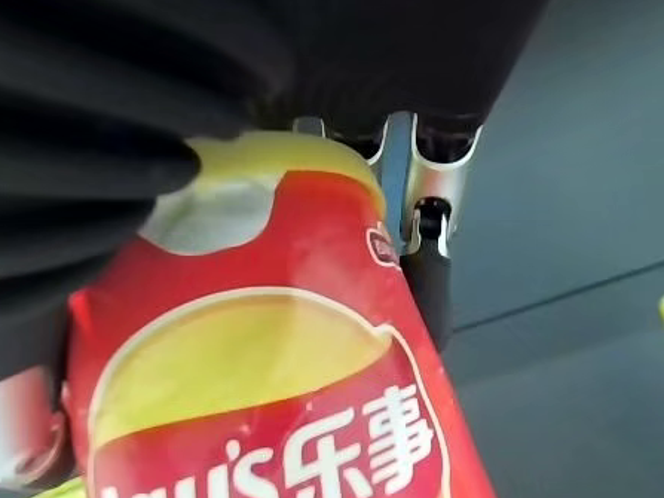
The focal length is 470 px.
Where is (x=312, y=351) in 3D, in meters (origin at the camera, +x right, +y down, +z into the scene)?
(-0.003, 0.016, 0.072)

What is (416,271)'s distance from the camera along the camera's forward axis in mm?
131

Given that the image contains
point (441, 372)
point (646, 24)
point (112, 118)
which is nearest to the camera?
point (112, 118)

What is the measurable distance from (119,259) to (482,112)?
0.067m

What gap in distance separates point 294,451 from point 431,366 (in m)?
0.029

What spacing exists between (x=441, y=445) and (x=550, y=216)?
27.5 centimetres

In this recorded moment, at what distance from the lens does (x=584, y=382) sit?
0.984 ft

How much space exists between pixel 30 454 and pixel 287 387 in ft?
0.152

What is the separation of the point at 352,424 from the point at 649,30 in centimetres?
34.1

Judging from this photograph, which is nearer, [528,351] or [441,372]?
[441,372]

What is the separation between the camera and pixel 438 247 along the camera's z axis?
0.134 meters

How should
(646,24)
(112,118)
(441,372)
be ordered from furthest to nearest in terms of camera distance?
(646,24) → (441,372) → (112,118)

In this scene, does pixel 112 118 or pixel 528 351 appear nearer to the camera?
pixel 112 118

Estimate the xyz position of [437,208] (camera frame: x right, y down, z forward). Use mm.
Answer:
(30, -11, 135)

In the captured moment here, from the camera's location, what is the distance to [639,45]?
0.988 ft

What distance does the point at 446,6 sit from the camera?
61 millimetres

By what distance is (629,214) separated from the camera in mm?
297

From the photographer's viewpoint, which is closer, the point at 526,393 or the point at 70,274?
the point at 70,274

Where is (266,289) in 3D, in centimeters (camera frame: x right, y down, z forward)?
(-1.0, 0.6, 7.5)

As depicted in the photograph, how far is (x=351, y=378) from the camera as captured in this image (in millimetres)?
72

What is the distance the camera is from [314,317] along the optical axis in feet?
0.245

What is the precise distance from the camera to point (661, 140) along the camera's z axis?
29.4 centimetres

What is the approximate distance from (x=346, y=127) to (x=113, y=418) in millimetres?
65
